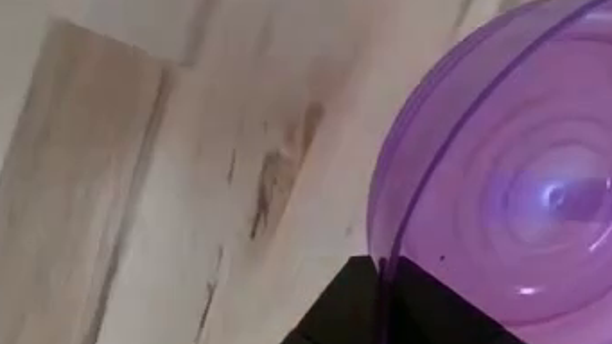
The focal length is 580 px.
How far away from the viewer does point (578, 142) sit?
5.14 inches

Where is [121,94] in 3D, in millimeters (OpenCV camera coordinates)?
(-59, -25, 190)

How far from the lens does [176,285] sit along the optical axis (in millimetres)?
206

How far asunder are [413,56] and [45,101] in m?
0.123

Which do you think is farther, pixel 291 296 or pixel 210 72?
pixel 291 296

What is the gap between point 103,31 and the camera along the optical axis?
18.6 cm

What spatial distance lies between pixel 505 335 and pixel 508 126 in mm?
66

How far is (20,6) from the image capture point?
0.180 m

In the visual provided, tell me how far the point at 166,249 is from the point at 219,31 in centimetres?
7.6

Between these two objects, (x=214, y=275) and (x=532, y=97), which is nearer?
(x=532, y=97)

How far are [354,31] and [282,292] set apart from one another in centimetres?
9.7

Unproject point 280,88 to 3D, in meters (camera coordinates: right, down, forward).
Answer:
(-0.008, -0.028, 0.200)

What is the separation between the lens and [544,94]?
4.93 inches

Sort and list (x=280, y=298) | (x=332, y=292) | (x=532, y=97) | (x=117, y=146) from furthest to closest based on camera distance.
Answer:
1. (x=280, y=298)
2. (x=117, y=146)
3. (x=532, y=97)
4. (x=332, y=292)

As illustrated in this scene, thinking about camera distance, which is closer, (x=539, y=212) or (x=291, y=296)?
(x=539, y=212)

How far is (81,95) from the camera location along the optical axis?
7.41 inches

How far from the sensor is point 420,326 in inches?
2.98

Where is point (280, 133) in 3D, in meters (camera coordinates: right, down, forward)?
(-0.008, -0.013, 0.202)

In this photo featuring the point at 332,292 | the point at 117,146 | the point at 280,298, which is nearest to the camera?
the point at 332,292

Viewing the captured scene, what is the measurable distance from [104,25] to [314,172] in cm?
8.3

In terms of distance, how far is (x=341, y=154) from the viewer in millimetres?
208

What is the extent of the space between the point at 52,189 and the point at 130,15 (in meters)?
0.061

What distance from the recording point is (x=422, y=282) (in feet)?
0.297
